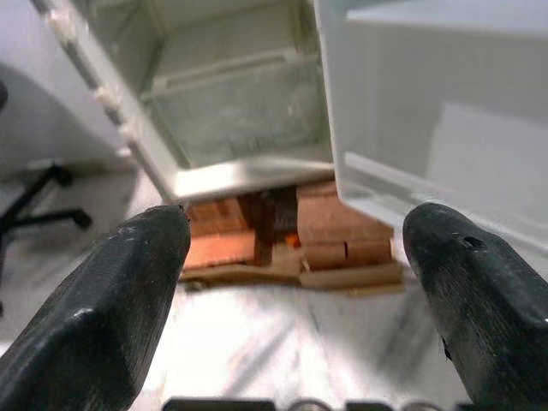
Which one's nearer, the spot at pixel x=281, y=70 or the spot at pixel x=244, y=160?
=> the spot at pixel x=281, y=70
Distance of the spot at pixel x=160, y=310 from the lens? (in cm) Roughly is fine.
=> ~8 centimeters
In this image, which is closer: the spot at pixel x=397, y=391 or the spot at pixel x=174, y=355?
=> the spot at pixel x=397, y=391
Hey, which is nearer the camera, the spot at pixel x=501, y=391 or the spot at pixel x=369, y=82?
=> the spot at pixel x=501, y=391
